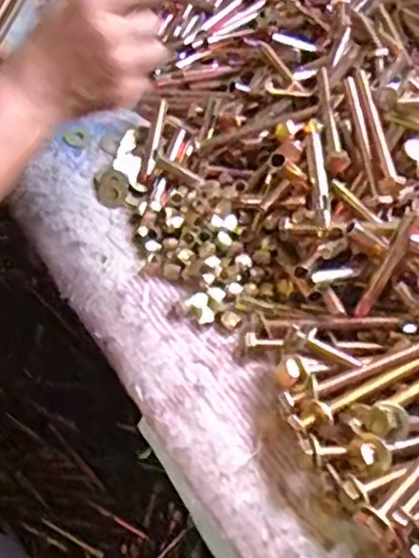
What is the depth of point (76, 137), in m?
0.589
